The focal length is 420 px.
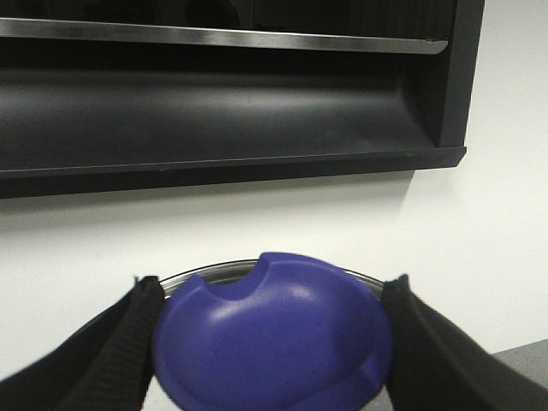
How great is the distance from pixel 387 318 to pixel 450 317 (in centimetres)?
54.4

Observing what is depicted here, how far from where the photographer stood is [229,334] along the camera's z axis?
95 millimetres

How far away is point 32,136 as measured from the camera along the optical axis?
13.33 inches

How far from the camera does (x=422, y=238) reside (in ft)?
1.809

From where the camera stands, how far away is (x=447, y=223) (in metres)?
0.561

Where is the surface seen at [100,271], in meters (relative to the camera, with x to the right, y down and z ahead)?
(-0.173, 0.083, 0.423)

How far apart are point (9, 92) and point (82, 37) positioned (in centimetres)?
7.9

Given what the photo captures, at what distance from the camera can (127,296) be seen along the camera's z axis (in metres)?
0.091

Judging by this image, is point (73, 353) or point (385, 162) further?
point (385, 162)

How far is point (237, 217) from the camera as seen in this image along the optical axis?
0.464 meters

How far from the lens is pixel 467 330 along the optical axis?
59.4 cm

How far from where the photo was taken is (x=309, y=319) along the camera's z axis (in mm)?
98

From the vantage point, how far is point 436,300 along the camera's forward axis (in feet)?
1.869

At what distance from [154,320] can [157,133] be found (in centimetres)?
29.7

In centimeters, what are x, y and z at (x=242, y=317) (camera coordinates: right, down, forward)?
(-0.7, 2.9, 9.7)

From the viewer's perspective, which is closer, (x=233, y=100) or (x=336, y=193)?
(x=233, y=100)

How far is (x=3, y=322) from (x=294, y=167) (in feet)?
1.022

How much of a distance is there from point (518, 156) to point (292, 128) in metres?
0.356

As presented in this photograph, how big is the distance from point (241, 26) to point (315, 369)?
1.162 ft

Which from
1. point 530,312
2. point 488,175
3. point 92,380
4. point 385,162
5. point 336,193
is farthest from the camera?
point 530,312

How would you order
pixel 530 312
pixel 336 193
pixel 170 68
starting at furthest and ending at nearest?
1. pixel 530 312
2. pixel 336 193
3. pixel 170 68

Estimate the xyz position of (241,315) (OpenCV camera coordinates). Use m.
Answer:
(-0.007, 0.029, 0.097)
